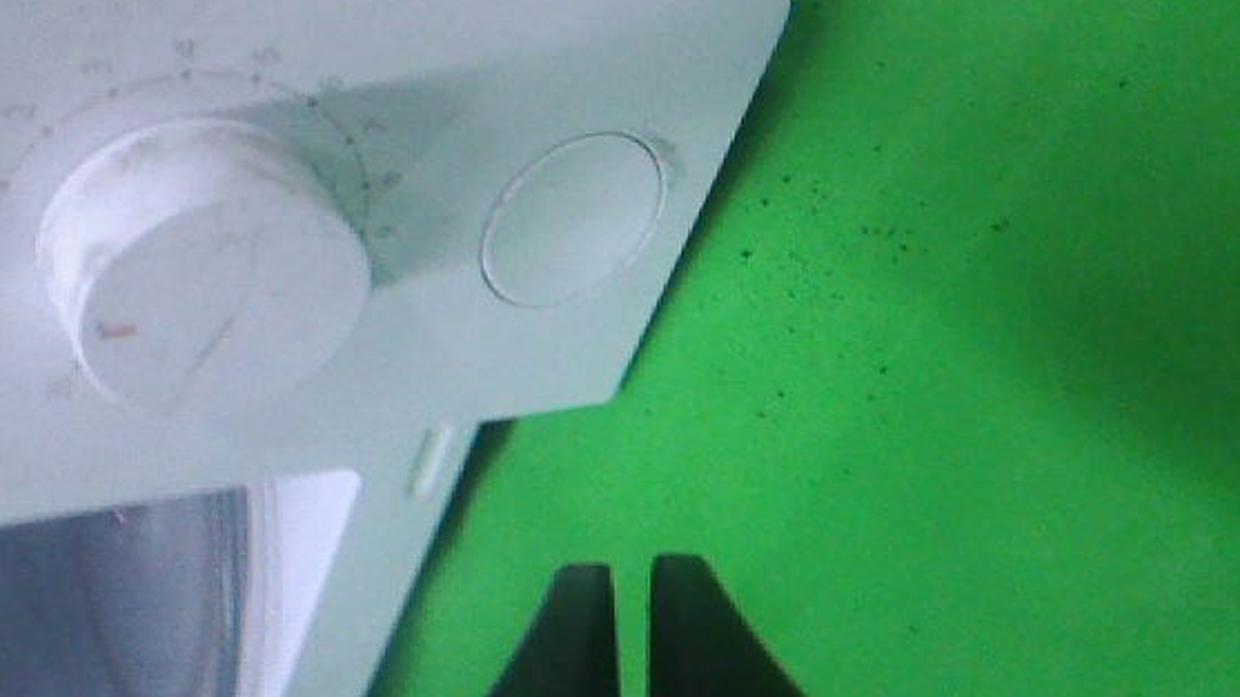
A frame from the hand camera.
If the round button @ column 575, row 217 were nudged slightly to the left in the image, would the gap between it and the round white control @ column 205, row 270 in the photo shrink?
[A] no [B] yes
Answer: B
Which direction, right or left, would a camera pan that heads toward the round white control?
[A] left [B] right
Answer: A
